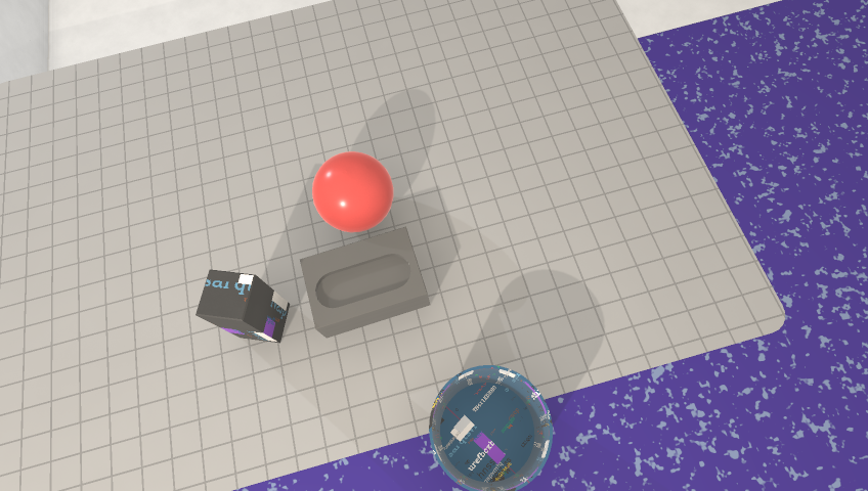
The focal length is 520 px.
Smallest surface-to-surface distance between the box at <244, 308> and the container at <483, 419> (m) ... 0.117
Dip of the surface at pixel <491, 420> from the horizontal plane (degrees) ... 0
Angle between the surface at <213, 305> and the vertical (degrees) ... 90
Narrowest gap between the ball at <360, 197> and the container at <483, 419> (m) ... 0.120
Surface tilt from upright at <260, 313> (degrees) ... 0
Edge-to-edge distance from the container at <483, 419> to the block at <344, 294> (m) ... 0.057
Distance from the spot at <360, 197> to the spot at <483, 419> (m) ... 0.163
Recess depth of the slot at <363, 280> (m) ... 0.004
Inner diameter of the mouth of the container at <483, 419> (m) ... 0.064
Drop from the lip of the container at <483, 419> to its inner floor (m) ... 0.048
